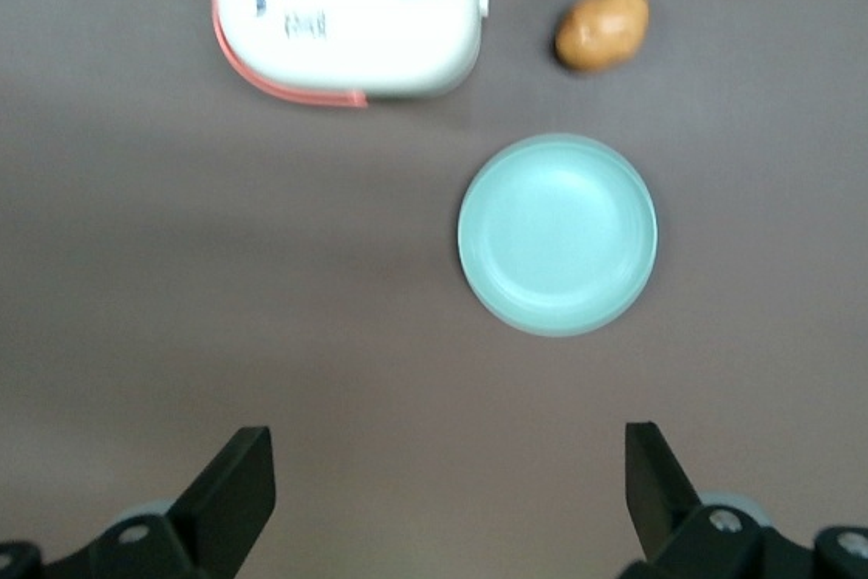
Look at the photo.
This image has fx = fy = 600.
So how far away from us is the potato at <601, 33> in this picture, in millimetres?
536
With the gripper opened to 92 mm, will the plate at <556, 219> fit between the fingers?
no
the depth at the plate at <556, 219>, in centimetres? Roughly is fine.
61
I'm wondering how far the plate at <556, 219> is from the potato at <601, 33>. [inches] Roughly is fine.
7
